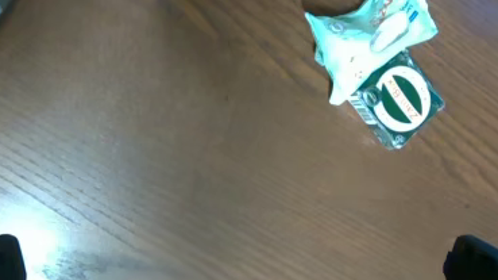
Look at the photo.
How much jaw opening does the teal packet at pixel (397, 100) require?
65 mm.

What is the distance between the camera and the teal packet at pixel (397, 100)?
375 mm.

